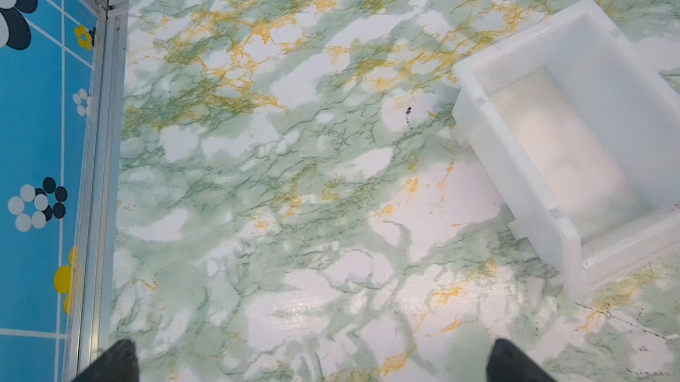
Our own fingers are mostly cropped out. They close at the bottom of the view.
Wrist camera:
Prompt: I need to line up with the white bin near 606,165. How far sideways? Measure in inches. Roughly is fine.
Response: right by 11

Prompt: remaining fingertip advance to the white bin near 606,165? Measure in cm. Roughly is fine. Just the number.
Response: 22

